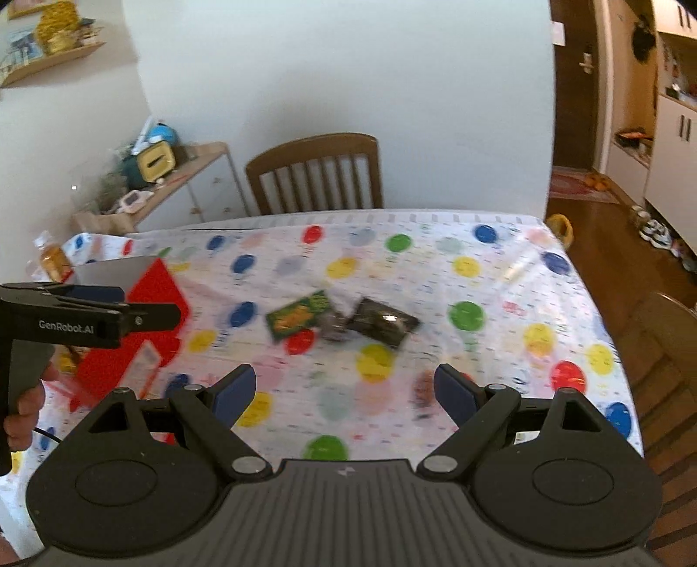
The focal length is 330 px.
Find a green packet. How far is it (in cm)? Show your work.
Pixel: (299, 315)
Edges: (269, 329), (329, 303)
Size in pixels = sqrt((329 - 269)**2 + (329 - 303)**2) = 65 px
True size ~ 8.4 cm
Depth = focal length * true size / size in pixels = 330 * 8.4 / 65 = 42.6 cm
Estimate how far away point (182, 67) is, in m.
0.97
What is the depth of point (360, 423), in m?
0.29
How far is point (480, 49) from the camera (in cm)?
77.9
